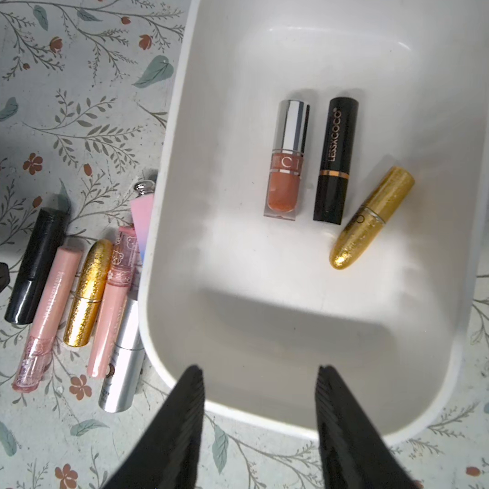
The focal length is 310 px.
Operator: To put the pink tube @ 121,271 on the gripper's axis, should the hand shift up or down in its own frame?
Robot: down
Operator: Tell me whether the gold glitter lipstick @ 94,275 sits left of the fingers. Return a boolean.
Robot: true
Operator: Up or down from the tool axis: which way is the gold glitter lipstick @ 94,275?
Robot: down
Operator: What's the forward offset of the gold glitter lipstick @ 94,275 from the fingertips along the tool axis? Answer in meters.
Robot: 0.121 m
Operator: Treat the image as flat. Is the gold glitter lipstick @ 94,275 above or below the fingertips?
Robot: above
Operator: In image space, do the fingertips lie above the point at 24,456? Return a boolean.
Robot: true
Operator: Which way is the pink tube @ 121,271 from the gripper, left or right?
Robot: left
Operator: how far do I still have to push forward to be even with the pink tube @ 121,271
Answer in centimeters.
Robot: 12.1 cm
